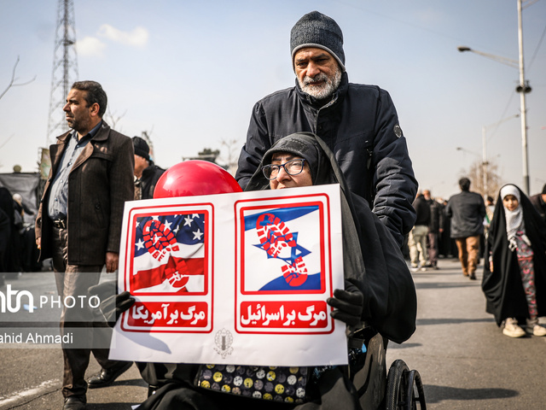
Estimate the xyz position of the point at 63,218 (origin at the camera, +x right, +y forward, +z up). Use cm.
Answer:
(-159, 397, -10)

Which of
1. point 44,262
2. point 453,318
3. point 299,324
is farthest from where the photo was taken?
point 44,262

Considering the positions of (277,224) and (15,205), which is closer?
(277,224)

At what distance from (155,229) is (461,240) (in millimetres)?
12019

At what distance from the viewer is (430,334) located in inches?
264

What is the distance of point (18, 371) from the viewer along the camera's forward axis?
15.5 feet

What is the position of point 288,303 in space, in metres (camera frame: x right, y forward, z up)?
(0.05, 1.83, -0.34)

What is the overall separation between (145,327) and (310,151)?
98cm

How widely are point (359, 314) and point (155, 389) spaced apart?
2.92 feet

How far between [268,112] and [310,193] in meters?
1.19

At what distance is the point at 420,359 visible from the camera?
5.48 m

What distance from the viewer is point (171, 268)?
1.96m

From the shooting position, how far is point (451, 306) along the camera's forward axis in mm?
8766

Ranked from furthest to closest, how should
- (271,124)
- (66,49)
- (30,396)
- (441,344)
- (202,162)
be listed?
(66,49) → (441,344) → (30,396) → (271,124) → (202,162)

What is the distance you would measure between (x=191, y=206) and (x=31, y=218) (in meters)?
19.3

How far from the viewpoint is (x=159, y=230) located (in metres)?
2.00

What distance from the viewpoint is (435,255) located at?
1618cm

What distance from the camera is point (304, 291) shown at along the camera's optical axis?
1821 mm

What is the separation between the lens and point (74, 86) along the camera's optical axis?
4175 millimetres

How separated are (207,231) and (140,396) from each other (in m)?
2.72

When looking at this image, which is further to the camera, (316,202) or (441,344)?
(441,344)

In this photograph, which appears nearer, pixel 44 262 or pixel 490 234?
pixel 490 234

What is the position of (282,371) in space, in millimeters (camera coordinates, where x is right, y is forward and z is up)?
(35, 1907, -602)
